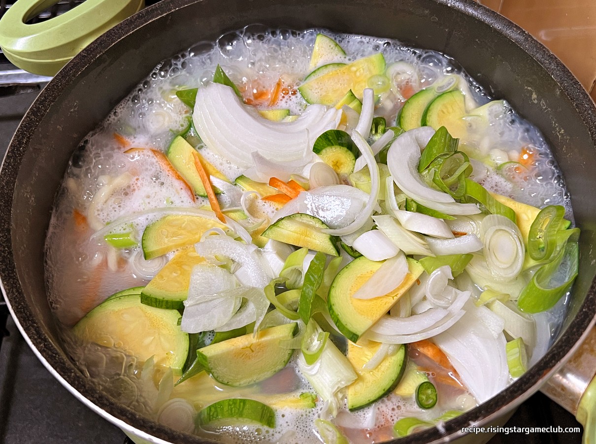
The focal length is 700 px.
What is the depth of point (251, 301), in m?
0.31
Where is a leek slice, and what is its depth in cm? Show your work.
Pixel: (550, 281)
Edge pixels: (524, 311), (578, 249)
Size in pixels = sqrt((578 - 524)**2 + (311 - 249)**2) = 82 px
Physical size ~ 3.6 cm
Distance from the camera = focal length * physical size / size in pixels = 700 * 3.6 / 82 = 30.7 cm
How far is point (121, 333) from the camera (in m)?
0.32
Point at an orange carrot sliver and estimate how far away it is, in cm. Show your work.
Pixel: (208, 187)
Edge pixels: (193, 150), (223, 223)
Size in pixels = sqrt((223 - 193)**2 + (223 - 150)**2) = 79 px
Physical size ~ 3.9 cm
Distance from the camera = focal length * physical size / size in pixels = 700 * 3.9 / 79 = 34.6 cm
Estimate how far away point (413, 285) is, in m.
0.31
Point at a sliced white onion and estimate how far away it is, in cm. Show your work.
Pixel: (254, 128)
Edge pixels: (192, 119), (335, 128)
Size in pixels = sqrt((335 - 192)**2 + (128 - 119)**2) = 143 px
Physical size ~ 7.4 cm
Distance from the camera = focal length * physical size / size in pixels = 700 * 7.4 / 143 = 36.2 cm
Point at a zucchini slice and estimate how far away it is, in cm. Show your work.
Pixel: (136, 331)
Edge pixels: (82, 317), (187, 345)
Size in pixels = sqrt((187 - 82)**2 + (345 - 317)**2) = 109 px
Physical size ~ 4.9 cm
Distance from the camera = focal length * physical size / size in pixels = 700 * 4.9 / 109 = 31.5 cm
